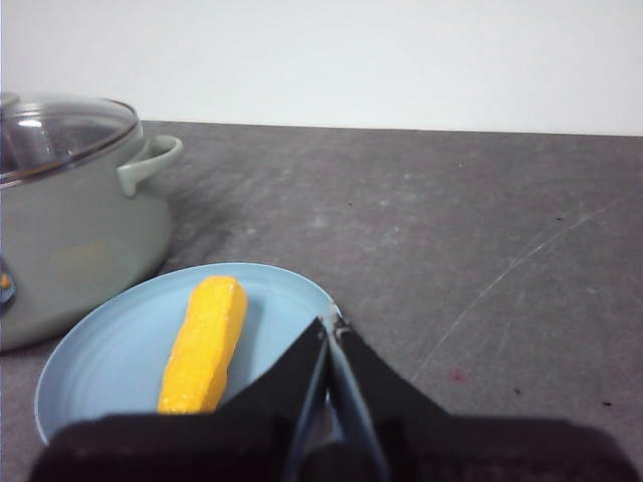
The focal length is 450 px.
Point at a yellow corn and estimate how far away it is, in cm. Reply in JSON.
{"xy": [195, 377], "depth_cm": 27.0}
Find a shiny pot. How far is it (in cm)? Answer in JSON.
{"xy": [87, 226], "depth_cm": 32.7}
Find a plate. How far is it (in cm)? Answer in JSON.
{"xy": [105, 367], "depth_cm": 32.1}
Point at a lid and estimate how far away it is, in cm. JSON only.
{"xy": [50, 131], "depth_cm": 44.1}
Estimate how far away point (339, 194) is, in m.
0.562
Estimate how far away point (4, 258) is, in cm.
29.4
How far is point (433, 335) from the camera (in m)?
0.341
